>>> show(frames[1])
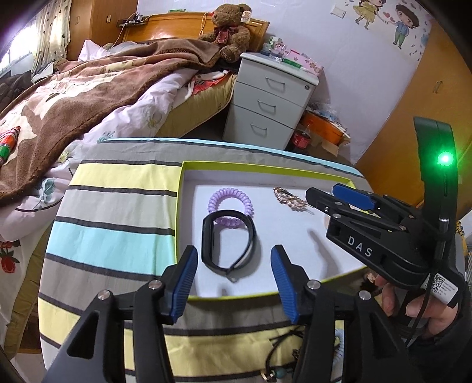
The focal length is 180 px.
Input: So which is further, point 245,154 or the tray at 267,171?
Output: point 245,154
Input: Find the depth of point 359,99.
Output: about 903 mm
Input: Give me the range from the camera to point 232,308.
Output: about 153 mm
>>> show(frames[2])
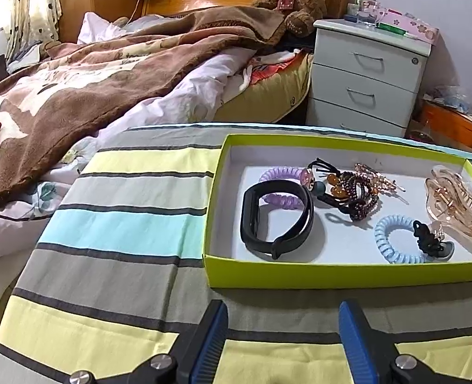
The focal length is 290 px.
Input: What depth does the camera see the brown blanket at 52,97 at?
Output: about 627 mm
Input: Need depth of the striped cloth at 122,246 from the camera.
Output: about 217 mm
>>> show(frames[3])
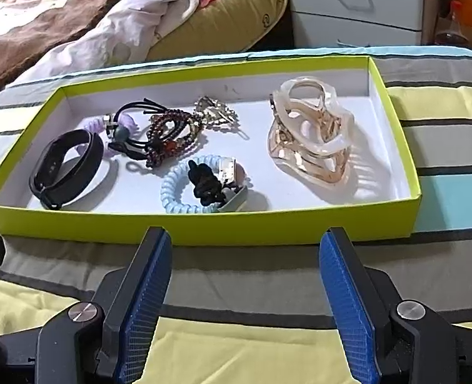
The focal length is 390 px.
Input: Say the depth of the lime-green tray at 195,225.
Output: about 200 mm
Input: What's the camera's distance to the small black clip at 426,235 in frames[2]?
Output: about 177 mm
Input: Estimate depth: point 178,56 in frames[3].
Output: about 809 mm
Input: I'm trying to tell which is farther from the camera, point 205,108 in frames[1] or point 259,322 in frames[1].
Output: point 205,108 in frames[1]
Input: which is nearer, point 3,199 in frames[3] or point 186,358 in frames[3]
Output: point 186,358 in frames[3]
